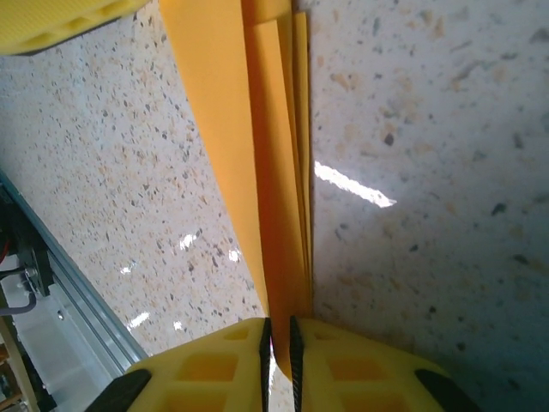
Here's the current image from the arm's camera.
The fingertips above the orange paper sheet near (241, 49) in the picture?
No.
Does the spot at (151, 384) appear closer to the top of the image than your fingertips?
No.
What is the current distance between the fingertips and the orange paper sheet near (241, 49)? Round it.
Distance is 7cm.
